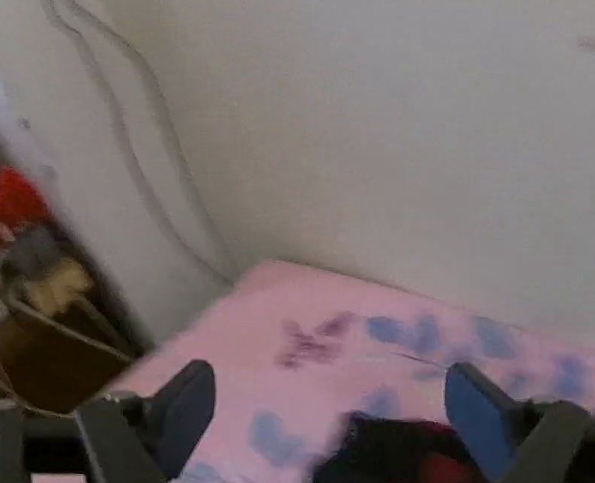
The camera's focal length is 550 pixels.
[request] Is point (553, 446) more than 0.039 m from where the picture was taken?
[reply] Yes
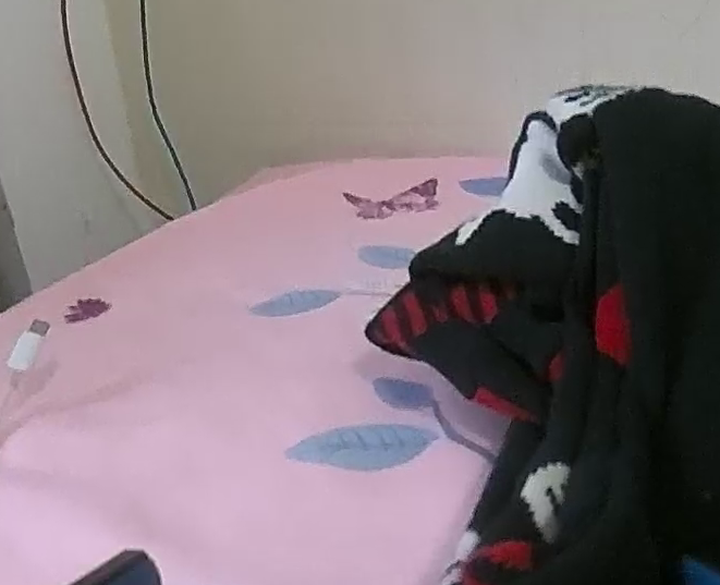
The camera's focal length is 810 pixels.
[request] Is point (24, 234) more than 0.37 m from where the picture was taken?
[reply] Yes
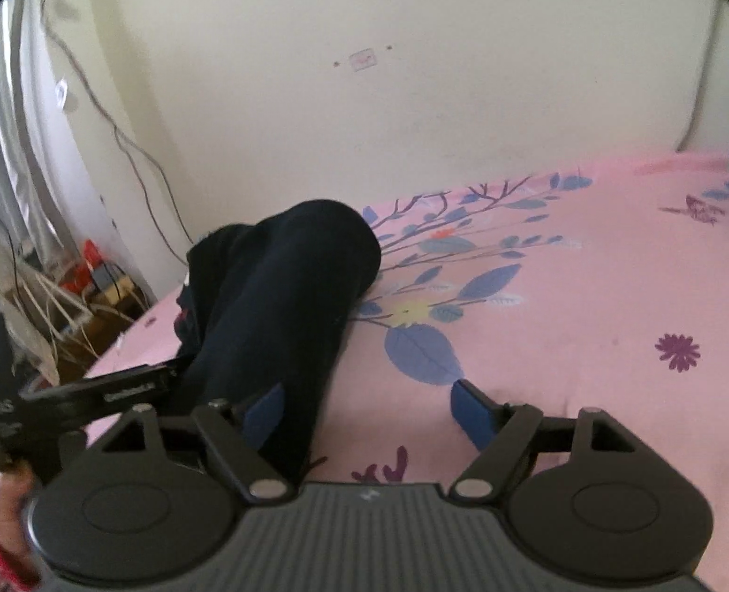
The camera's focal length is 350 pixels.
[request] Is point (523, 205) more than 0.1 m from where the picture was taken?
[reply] Yes
